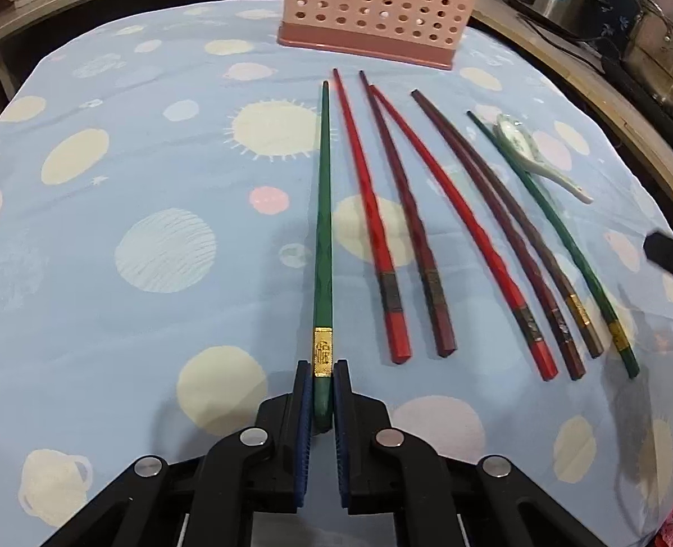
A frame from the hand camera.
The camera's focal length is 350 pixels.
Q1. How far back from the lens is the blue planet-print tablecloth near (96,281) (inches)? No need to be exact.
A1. approximately 5 in

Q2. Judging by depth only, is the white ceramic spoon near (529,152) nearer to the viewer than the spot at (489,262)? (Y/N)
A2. N

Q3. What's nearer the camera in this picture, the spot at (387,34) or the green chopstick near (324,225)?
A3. the green chopstick near (324,225)

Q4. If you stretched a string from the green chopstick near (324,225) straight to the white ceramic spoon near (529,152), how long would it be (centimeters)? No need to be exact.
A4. approximately 20 cm

